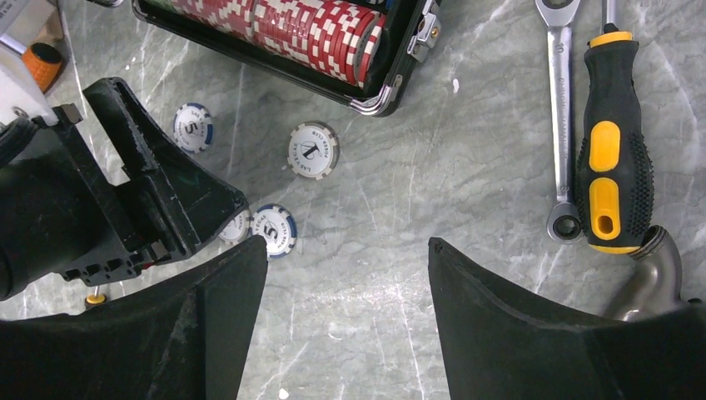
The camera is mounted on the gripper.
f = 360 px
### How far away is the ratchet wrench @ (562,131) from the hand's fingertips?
About 131 mm.

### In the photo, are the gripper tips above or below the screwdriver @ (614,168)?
Below.

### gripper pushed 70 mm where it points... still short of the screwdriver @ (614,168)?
No.

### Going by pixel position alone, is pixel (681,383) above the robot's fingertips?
No.

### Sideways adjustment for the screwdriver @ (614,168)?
Right: 120 mm.

